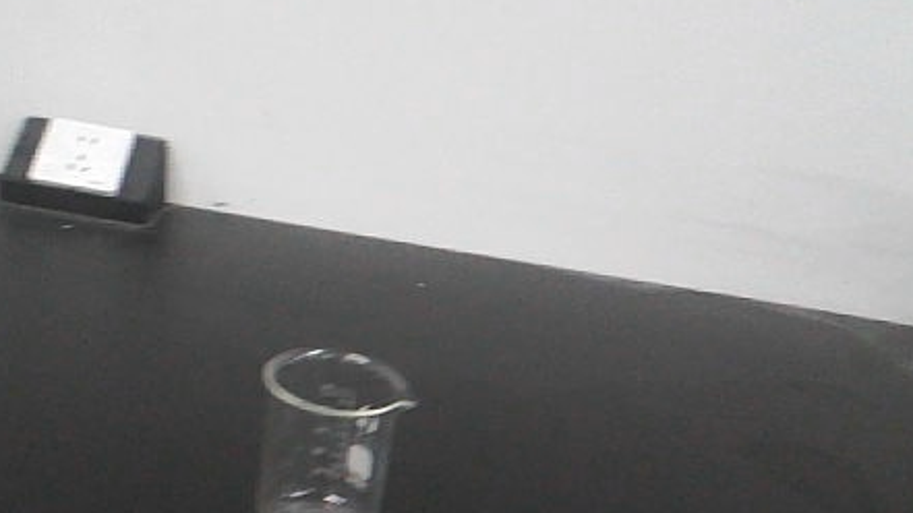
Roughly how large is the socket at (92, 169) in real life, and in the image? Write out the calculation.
Real span ≈ 14.7 cm
Endpoints: (12, 156), (163, 182)
Span in the image = √((163 - 12)² + (182 - 156)²) = 153 px
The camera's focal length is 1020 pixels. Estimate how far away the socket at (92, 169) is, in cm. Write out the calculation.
Depth = focal length · real span / span in the image = 1020 · 14.7 / 153 = 98.0 cm
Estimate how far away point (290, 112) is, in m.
1.05
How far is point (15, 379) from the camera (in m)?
0.69
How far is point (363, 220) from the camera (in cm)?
109.6
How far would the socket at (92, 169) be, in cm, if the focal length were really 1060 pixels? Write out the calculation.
Depth = focal length · real span / span in the image = 1060 · 14.7 / 153 = 101.8 cm
